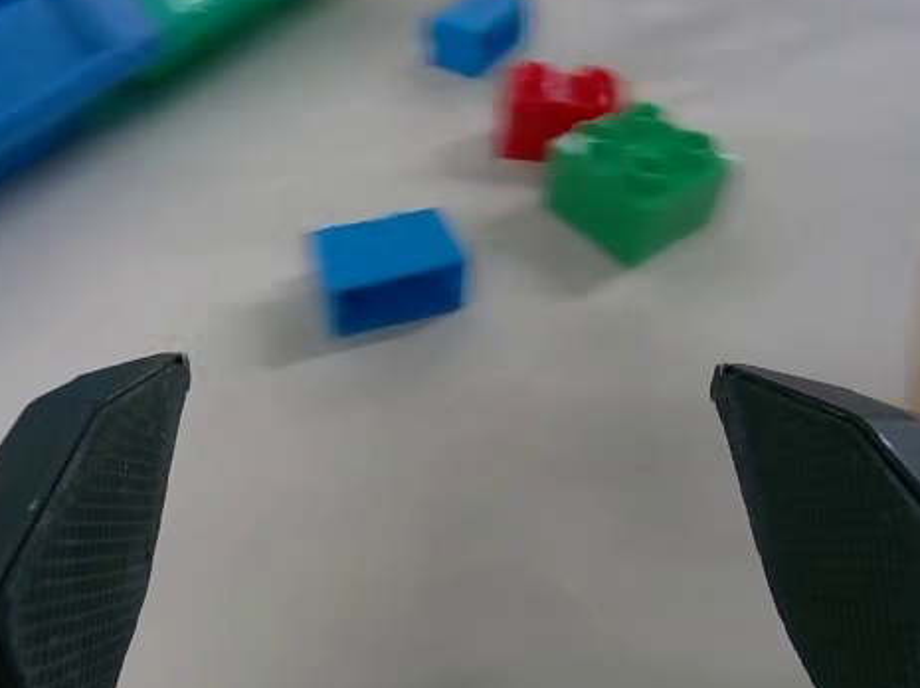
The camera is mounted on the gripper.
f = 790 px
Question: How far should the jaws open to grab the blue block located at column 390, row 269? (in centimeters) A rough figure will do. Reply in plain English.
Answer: To grasp the blue block located at column 390, row 269, the gripper must open about 3 cm.

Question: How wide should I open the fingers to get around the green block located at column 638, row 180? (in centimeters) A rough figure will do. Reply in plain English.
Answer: The true width of the green block located at column 638, row 180 is 4 cm.

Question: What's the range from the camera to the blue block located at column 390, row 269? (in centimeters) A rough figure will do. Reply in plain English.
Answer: From the lens, the blue block located at column 390, row 269 is about 17 cm away.

